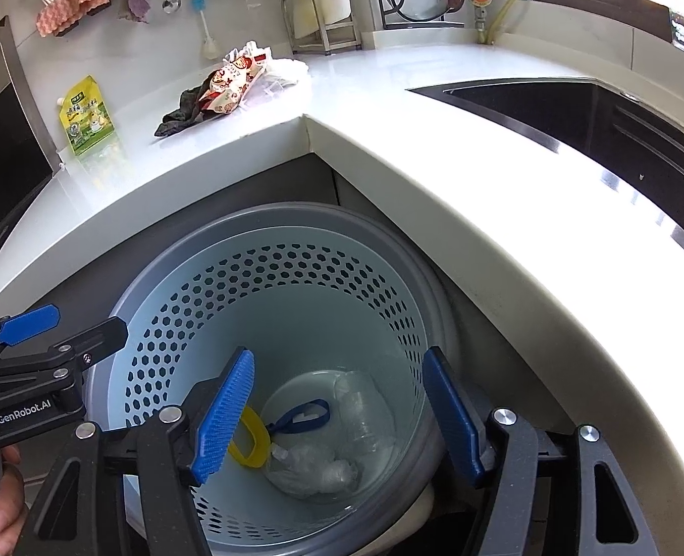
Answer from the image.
Q1. Judging from the image, how far is the spot at (339, 144) from the spot at (370, 158) (centimetres)? Tell me briefly.
A1. Looks like 4.0 centimeters.

Q2. For this image, determine the depth of the spot at (339, 144). Answer in centimetres. Tell me briefly.
A2. About 19.0 centimeters.

Q3. What's the camera's distance to the spot at (150, 187) (centimetres)? Tell me briefly.
A3. Depth: 20.5 centimeters.

Q4. how much deeper in the frame is the spot at (147, 63) than the spot at (374, 287)
Answer in centimetres. Tell me briefly.
A4. 24.7 centimeters farther.

